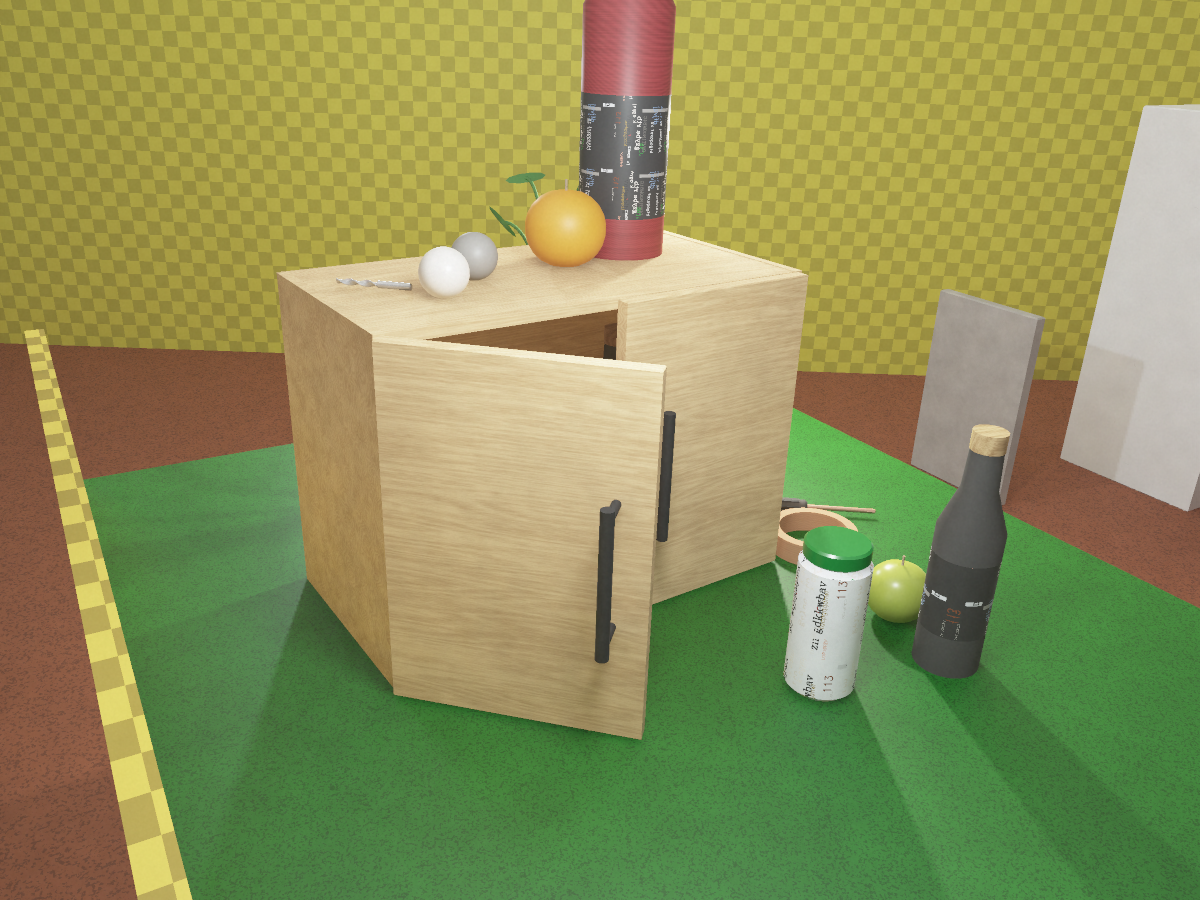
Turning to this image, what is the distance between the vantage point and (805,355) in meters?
3.934

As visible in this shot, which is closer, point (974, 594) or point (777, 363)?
point (974, 594)

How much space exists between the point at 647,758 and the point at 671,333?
36.3cm

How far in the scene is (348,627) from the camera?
938 mm

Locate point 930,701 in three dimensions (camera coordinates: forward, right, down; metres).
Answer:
(0.870, 0.290, 0.220)

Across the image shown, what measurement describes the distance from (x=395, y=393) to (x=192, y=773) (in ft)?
1.088

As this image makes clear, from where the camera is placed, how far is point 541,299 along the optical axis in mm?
843

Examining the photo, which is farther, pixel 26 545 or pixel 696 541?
pixel 26 545

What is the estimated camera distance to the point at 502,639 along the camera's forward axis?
801 millimetres

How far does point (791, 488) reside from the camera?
49.61 inches

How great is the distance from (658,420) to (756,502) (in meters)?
0.365

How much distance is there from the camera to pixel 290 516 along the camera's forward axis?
1148 mm

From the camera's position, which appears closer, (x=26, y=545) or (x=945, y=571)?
(x=945, y=571)

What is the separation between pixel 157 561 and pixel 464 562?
0.448 m

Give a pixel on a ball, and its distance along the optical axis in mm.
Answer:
[477, 254], 868 mm

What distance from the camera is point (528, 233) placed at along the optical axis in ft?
3.054

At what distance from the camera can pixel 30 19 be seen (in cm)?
348.6

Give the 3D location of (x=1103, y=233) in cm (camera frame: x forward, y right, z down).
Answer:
(372.6, 189.1, -81.3)
